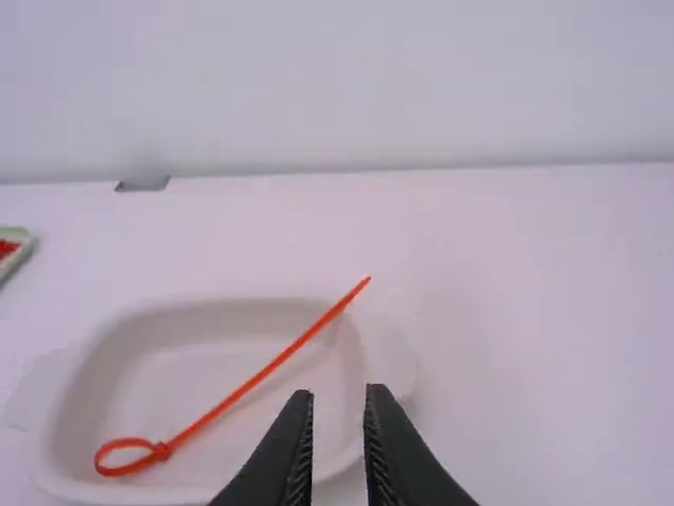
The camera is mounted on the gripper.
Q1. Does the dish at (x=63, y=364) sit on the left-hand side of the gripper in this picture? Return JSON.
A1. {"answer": true}

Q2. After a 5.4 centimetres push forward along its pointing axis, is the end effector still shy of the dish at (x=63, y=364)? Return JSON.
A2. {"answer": true}

